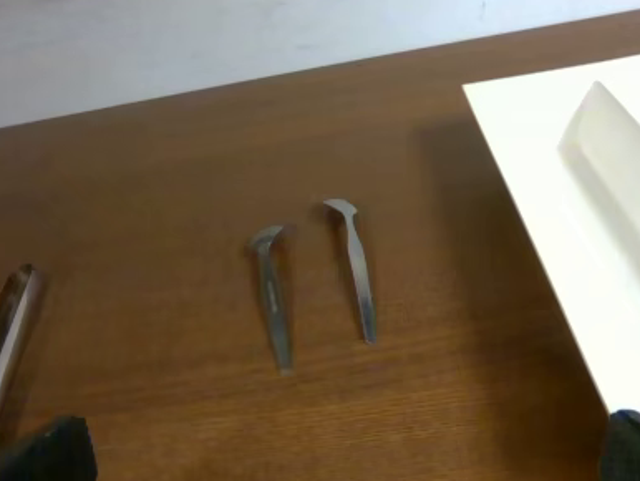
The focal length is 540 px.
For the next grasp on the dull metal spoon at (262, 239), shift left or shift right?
left

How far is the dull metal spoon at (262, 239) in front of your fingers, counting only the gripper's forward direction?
27.0 centimeters

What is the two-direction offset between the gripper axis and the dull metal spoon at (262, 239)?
6.2 centimeters left / 8.6 centimeters down

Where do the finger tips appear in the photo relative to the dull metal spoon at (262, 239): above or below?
below

